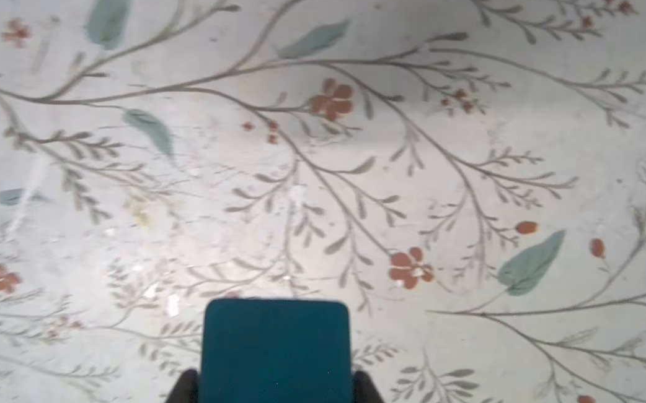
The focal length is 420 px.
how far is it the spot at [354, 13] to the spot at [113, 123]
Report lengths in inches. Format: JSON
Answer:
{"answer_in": 4.1}
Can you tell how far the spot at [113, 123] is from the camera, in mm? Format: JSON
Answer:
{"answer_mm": 158}
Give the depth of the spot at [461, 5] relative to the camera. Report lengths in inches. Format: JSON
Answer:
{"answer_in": 6.1}
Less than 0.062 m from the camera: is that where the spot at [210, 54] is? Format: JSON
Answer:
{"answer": false}
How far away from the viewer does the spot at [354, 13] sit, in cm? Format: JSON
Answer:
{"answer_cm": 15.2}
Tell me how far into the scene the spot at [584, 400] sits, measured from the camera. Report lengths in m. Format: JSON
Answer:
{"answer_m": 0.216}
